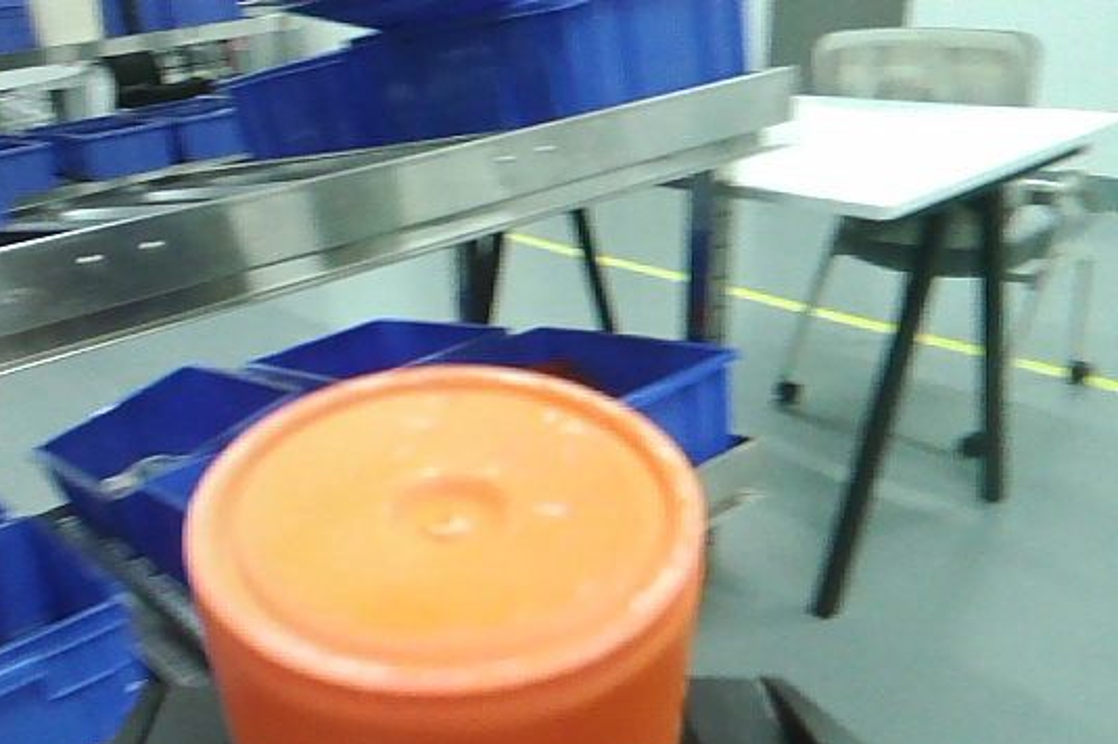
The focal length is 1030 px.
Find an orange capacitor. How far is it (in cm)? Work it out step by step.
Pixel: (446, 544)
Endpoints: (218, 684), (684, 684)
Size in pixels = 684 − 218 = 466 px
Real size ≈ 3.8 cm
Depth = focal length × real size / size in pixels = 1030 × 3.8 / 466 = 8.4 cm
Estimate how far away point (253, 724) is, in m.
0.083
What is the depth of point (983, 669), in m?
1.946
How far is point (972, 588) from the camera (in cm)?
217.1
